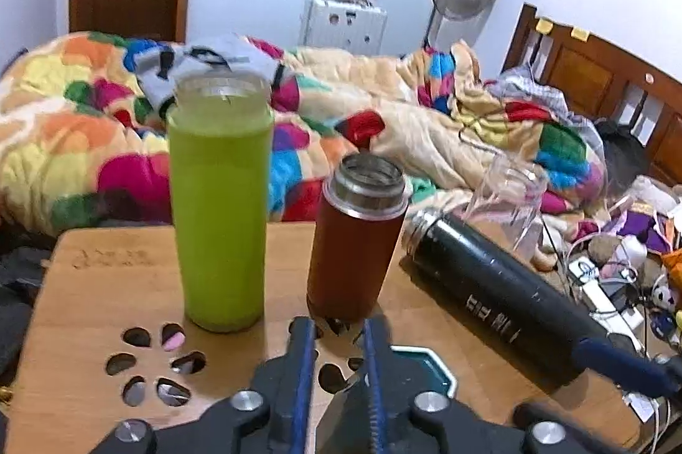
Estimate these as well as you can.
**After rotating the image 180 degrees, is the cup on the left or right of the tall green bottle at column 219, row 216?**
Left

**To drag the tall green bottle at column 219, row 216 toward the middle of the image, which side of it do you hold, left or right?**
Right

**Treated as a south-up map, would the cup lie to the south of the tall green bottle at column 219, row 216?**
No

